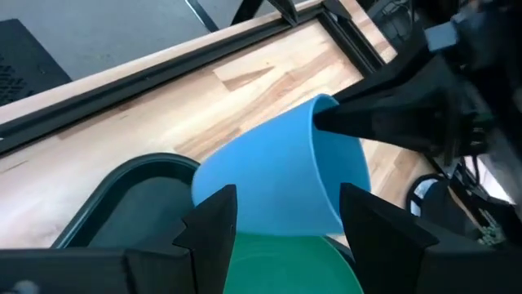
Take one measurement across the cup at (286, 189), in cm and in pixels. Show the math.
Real size ≈ 6.5 cm
Opposite edges: (255, 128), (309, 235)
Size in the image = sqrt((309 - 255)^2 + (235 - 128)^2) = 120 px
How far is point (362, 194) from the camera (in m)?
0.092
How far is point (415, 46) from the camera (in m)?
0.146
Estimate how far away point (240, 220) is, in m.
0.149
